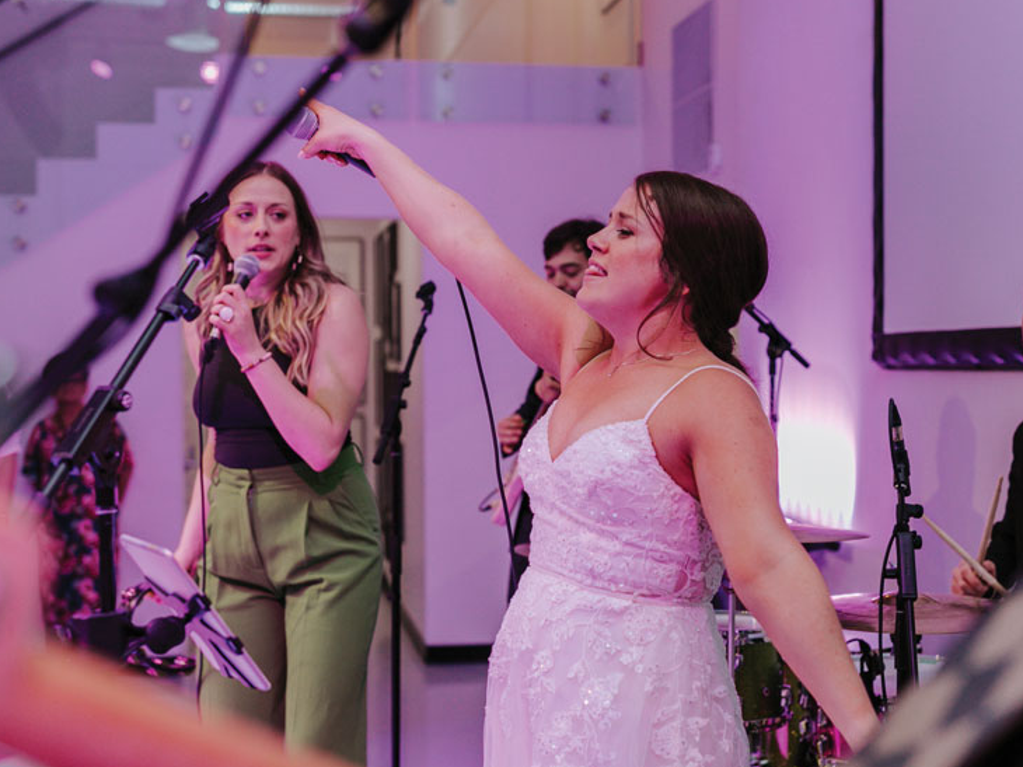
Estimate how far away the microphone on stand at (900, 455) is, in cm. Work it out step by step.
Endpoints: (893, 399), (903, 498)
Real span ≈ 19.3 cm
Apparent span = √((903 − 893)² + (498 − 399)²) = 100 px
Focal length ≈ 1310 px
Depth = focal length × real span / apparent span = 1310 × 19.3 / 100 = 252.8 cm
